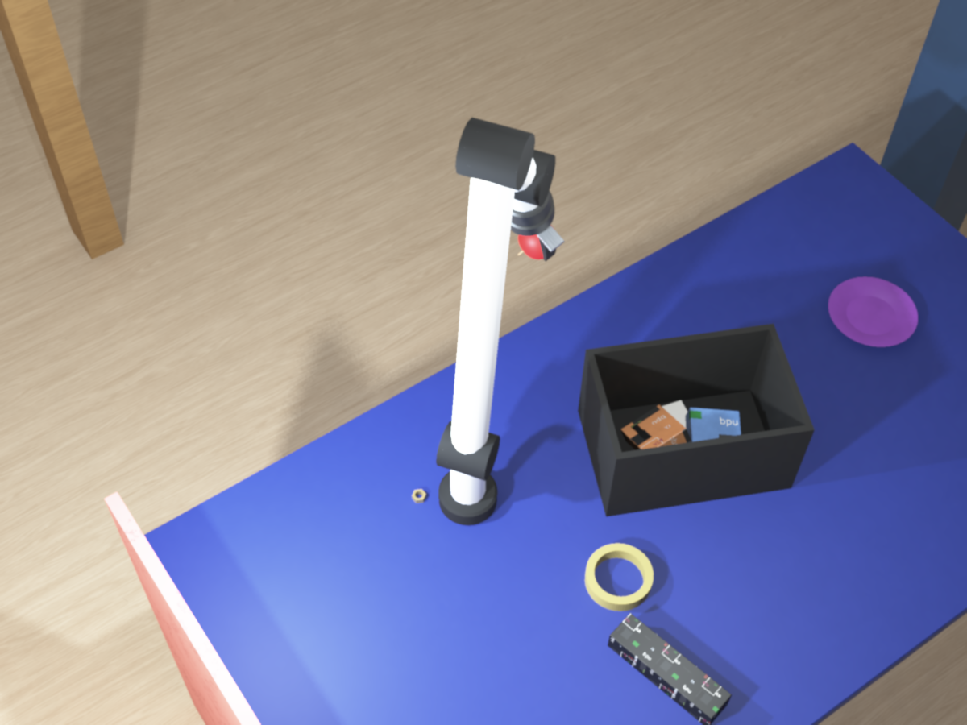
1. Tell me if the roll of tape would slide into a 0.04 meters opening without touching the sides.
no
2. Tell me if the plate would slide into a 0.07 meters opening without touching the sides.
no
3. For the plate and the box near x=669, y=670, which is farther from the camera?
plate
